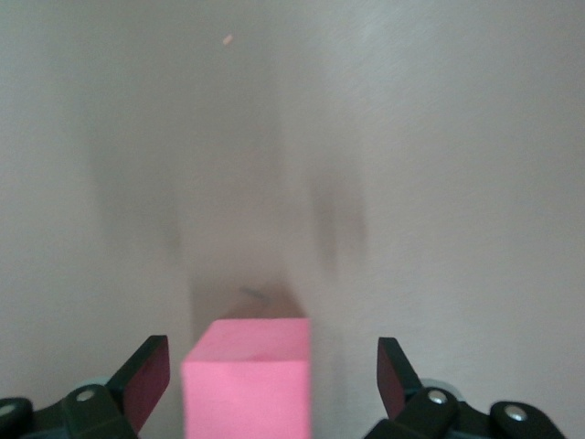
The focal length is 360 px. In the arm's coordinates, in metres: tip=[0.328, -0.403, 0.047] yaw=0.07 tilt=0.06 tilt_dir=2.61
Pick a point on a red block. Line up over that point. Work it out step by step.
Red block: at (247, 380)
Spot straight below the gripper: (275, 348)
Offset right in the picture ≈ -0.013 m
Offset up in the picture ≈ -0.012 m
Picture right, in the arm's axes = (cos(yaw), sin(yaw)) = (cos(0.07), sin(0.07)) = (0.998, 0.070)
Picture up, in the arm's axes = (-sin(yaw), cos(yaw)) = (-0.070, 0.998)
Move = offset right × picture right + offset up × picture up = -0.013 × (0.998, 0.070) + (-0.012) × (-0.070, 0.998) = (-0.012, -0.013) m
New position = tip + move = (0.328, -0.403) + (-0.012, -0.013) = (0.316, -0.416) m
Distance to move = √((-0.012)² + (-0.013)²) = 0.018 m
Lined up already (within 0.02 m)? 0.018 < 0.02, so yes
